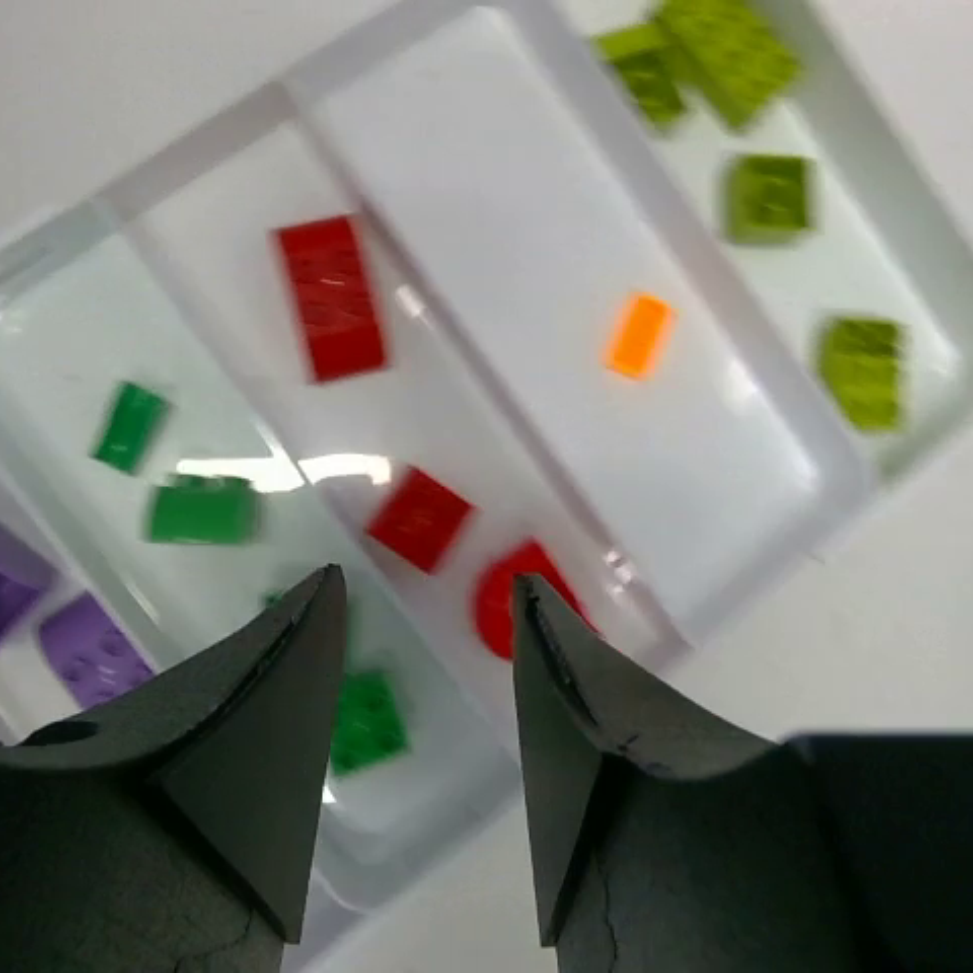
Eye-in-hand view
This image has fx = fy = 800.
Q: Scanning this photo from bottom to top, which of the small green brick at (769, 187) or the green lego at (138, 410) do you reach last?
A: The small green brick
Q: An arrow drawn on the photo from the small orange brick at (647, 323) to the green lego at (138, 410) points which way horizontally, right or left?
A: Left
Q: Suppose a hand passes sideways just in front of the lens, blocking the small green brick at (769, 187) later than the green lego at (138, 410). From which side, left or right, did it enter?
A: Left
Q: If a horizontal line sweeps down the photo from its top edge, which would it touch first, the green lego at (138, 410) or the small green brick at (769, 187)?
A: The small green brick
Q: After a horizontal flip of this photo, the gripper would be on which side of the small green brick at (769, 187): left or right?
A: Right
